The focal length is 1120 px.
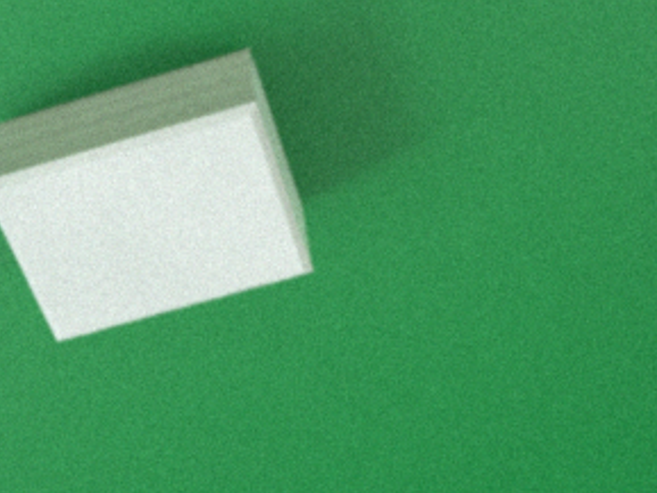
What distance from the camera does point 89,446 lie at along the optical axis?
0.698 feet

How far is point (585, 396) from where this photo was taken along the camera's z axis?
0.716ft

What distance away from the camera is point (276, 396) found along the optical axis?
21.1 cm

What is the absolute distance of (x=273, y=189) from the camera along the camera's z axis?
0.162 m

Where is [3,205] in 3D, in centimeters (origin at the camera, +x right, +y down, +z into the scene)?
(-4.7, -0.6, 15.8)

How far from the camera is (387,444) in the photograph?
220 mm

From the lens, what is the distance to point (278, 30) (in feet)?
0.559

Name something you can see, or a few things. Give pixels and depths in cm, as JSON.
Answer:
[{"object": "block", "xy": [148, 196], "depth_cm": 16.0}]

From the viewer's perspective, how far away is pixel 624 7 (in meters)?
0.175

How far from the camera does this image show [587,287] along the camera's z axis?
0.669 ft
